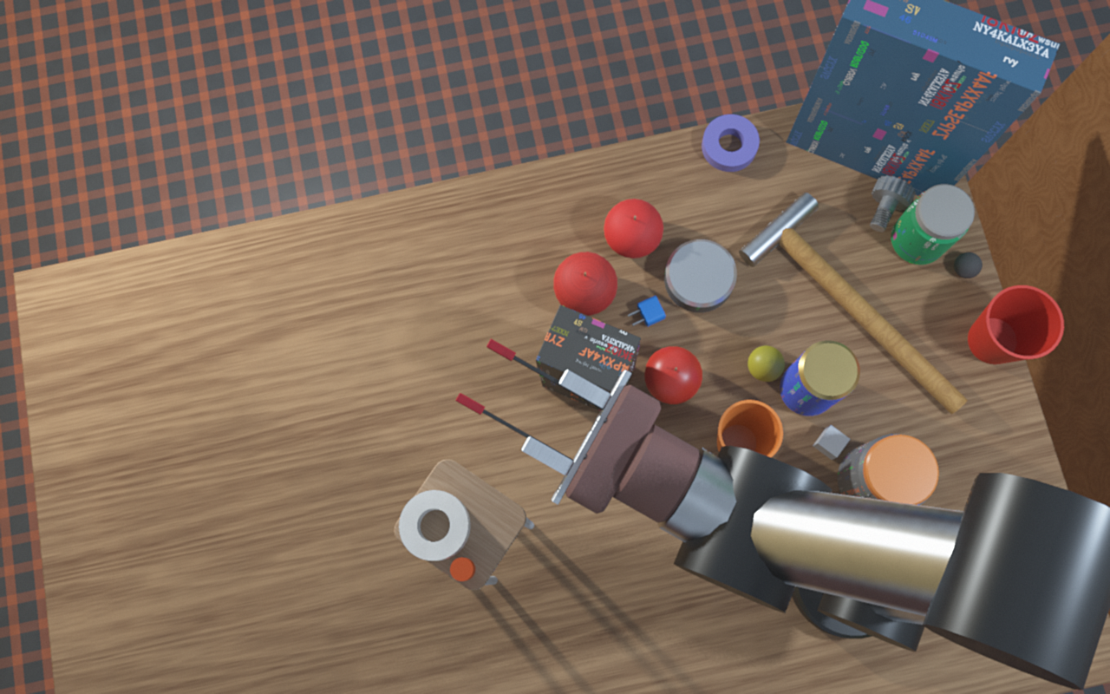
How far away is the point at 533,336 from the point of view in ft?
4.077

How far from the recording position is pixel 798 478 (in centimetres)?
81.4

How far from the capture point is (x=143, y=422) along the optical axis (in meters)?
1.237

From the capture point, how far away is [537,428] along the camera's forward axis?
47.94 inches

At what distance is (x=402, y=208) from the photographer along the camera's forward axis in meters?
1.285

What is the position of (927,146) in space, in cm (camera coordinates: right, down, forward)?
(42.0, -22.6, 114.6)

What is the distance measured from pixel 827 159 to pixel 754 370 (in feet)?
0.977

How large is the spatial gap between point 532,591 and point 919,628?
0.428m

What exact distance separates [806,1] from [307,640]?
164.8cm

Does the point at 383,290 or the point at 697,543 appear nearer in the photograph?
the point at 697,543

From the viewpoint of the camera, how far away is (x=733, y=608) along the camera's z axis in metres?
1.164

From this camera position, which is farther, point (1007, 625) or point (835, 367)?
point (835, 367)

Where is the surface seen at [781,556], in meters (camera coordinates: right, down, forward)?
(0.175, 0.161, 0.782)

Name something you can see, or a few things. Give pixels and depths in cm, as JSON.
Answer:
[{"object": "can", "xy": [700, 276], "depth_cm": 121.5}, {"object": "box", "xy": [918, 89], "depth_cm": 105.2}]

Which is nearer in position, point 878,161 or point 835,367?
point 835,367

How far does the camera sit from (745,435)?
1.203m

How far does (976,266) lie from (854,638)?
459 mm

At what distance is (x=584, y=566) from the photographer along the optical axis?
1.181 metres
